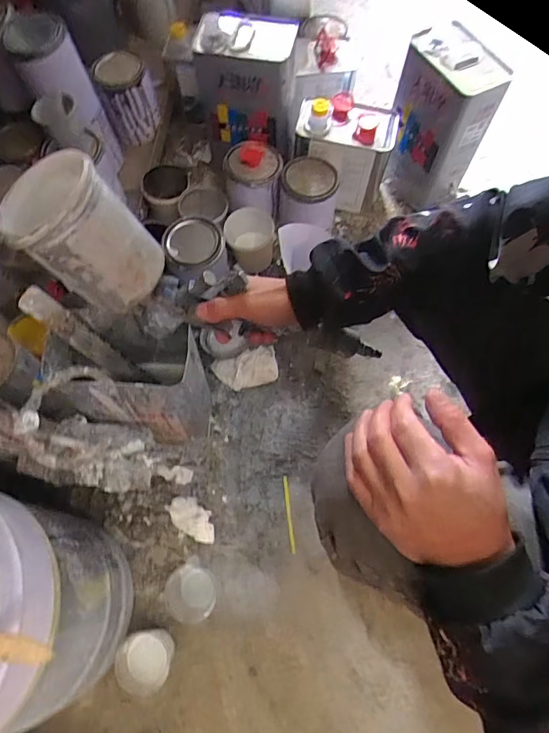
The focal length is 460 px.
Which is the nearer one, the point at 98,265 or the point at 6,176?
the point at 98,265

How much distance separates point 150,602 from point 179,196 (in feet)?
2.262

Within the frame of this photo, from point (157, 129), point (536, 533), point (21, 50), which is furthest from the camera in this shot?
point (157, 129)

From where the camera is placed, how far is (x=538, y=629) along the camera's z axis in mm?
270

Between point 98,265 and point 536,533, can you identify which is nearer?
point 536,533

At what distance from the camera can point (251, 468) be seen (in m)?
0.747

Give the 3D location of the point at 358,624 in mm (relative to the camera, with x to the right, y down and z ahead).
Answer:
(123, 375, 665)

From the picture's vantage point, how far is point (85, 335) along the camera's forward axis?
594 millimetres

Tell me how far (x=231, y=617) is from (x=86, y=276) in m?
0.530

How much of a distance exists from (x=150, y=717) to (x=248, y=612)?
18.4cm

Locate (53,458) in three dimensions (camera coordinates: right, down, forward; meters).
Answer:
(-0.196, 0.082, 0.402)

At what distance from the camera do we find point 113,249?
1.275 feet

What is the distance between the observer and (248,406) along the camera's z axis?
31.11 inches

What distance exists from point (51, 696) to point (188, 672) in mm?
194

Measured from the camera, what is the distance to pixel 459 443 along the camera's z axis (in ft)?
1.024

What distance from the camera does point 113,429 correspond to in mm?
607

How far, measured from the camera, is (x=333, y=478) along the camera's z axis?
1.208 feet

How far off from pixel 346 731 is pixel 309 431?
417mm

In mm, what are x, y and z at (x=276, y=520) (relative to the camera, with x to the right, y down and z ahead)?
(4, 243, 719)

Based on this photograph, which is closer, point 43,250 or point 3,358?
point 43,250

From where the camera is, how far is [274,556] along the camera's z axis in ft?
2.276

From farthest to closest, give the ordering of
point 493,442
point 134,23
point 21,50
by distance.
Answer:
point 134,23 → point 21,50 → point 493,442

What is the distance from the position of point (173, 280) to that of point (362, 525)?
0.294 metres
